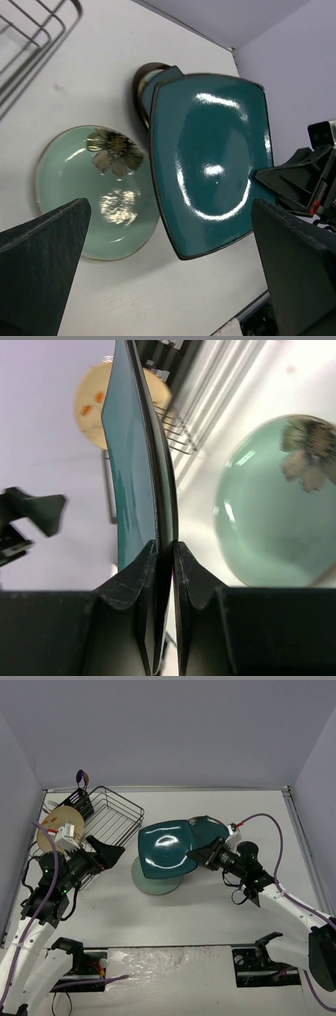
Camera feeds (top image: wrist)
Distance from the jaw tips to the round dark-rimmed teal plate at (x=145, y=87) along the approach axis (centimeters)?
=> 33.7 centimeters in the pointing direction.
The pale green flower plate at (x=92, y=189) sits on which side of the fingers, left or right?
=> Easy: left.
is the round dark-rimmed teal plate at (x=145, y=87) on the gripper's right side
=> no
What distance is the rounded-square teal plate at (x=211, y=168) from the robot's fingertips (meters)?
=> approx 0.133 meters
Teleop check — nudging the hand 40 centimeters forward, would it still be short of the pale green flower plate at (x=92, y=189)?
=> no
